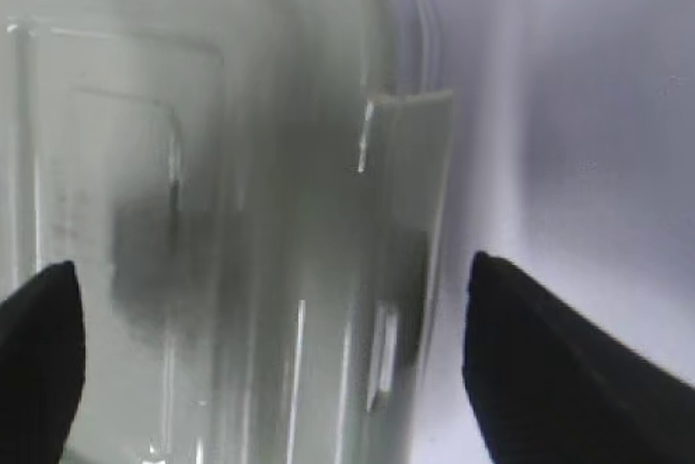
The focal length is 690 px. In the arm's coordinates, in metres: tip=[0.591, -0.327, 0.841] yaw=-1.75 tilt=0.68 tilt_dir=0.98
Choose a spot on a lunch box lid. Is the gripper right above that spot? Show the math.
Lunch box lid: pixel (208, 203)
Going straight down, the gripper lands at: (272, 306)
Offset right in the picture ≈ -0.005 m
Offset up in the picture ≈ 0.020 m
Picture right, in the arm's axes = (cos(yaw), sin(yaw)) = (cos(-1.75), sin(-1.75)) = (-0.178, -0.984)
Picture up, in the arm's axes = (-sin(yaw), cos(yaw)) = (0.984, -0.178)
Move = offset right × picture right + offset up × picture up = -0.005 × (-0.178, -0.984) + 0.020 × (0.984, -0.178) = (0.021, 0.001) m
Target = tip + move = (0.591, -0.327) + (0.021, 0.001) = (0.612, -0.326) m
Length of the move = √(0.021² + 0.001²) = 0.021 m
Lined up (within 0.02 m)? 0.021 ≥ 0.02, so no
